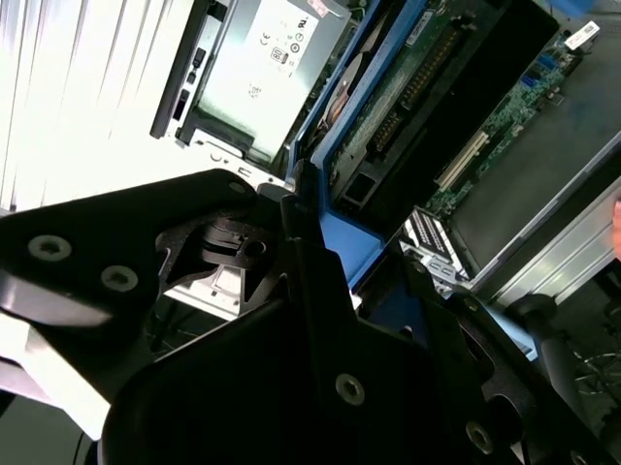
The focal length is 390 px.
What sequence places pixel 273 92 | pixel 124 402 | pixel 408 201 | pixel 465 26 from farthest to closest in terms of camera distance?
pixel 273 92 → pixel 408 201 → pixel 465 26 → pixel 124 402

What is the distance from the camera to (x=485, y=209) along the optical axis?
43.8 centimetres

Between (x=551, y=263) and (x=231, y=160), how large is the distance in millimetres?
512

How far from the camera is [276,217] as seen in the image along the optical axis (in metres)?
0.12

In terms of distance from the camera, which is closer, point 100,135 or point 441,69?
point 441,69

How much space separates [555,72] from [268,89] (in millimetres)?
330

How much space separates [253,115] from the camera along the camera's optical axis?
31.4cm

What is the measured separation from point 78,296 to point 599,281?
3.784ft

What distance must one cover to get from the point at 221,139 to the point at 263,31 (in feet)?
0.29

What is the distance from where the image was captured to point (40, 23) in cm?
42.3

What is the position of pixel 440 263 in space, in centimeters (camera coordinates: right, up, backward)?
(12.6, -3.2, -36.8)

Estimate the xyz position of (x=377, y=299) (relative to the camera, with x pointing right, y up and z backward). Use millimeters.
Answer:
(23, -23, -128)

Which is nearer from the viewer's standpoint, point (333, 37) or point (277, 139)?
point (333, 37)

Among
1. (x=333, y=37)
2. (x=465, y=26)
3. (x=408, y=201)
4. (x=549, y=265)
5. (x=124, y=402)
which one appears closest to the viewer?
(x=124, y=402)

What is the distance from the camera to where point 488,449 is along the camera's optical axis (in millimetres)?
71

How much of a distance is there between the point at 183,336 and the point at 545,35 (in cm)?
186.2

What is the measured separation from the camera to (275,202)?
122 mm

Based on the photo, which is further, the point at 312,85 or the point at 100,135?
the point at 100,135

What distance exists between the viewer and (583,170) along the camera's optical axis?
321mm

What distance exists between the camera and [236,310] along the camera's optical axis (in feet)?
2.11

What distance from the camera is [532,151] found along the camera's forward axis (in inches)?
16.18

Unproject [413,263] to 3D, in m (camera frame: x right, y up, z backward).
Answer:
(0.036, -0.012, -0.133)
